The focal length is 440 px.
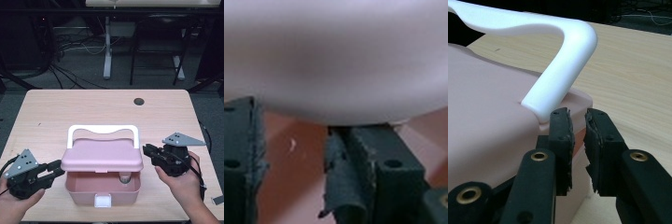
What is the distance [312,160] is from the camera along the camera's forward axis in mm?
327

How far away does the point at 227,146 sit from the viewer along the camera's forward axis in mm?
80

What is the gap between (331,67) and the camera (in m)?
0.090

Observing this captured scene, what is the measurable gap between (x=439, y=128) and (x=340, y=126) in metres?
0.264

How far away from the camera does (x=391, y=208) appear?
0.079m

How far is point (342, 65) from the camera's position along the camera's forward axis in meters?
0.089

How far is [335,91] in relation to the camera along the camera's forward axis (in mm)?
92

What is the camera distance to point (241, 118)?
91 mm

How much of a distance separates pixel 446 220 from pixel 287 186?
0.247 metres

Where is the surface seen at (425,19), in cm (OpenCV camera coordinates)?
(1.6, -1.8, 8.8)

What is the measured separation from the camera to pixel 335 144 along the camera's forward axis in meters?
0.097

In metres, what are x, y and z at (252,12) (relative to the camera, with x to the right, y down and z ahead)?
(-0.019, -0.023, 0.097)

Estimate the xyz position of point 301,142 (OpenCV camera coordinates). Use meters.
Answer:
(-0.028, 0.024, 0.334)

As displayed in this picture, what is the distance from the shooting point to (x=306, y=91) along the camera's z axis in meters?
0.095

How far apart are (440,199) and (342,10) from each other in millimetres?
39
